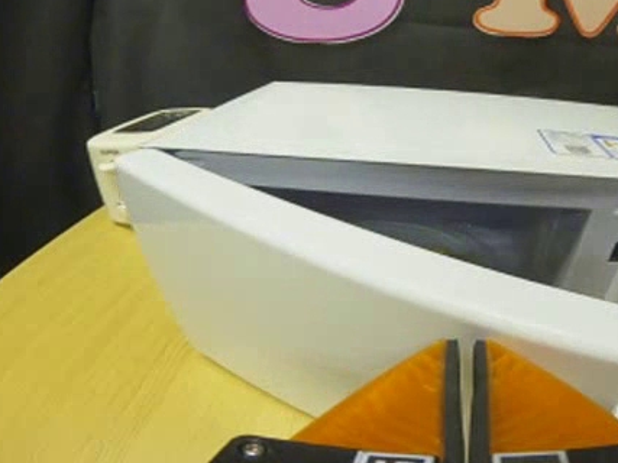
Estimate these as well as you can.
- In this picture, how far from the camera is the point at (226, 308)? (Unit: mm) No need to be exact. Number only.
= 271
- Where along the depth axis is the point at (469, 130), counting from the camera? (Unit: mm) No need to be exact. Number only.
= 294
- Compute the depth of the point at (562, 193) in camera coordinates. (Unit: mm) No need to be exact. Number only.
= 239
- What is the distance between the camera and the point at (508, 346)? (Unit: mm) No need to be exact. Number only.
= 138
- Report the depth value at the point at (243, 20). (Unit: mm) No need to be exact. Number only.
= 676
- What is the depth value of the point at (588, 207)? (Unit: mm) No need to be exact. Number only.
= 242
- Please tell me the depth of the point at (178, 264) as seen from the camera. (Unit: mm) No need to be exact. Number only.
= 277
